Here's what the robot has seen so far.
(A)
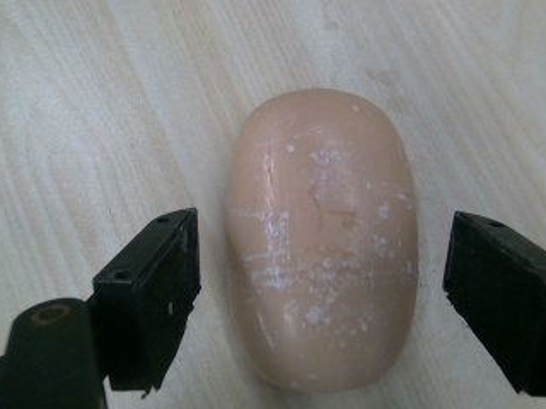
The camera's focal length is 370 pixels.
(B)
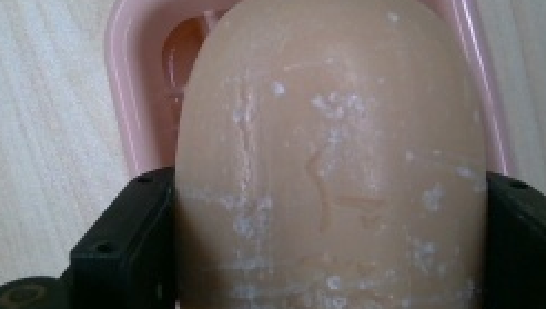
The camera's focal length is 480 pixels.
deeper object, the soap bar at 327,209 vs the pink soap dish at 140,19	The pink soap dish.
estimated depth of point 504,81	14.1cm.
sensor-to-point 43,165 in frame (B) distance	14.4cm.
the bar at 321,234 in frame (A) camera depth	9.9cm.
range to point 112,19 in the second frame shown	11.0cm.
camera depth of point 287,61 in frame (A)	13.1cm.
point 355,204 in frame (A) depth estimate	10.1cm.
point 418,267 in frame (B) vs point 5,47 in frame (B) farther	Point 5,47 in frame (B).
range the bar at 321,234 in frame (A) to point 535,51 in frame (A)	11.2cm.
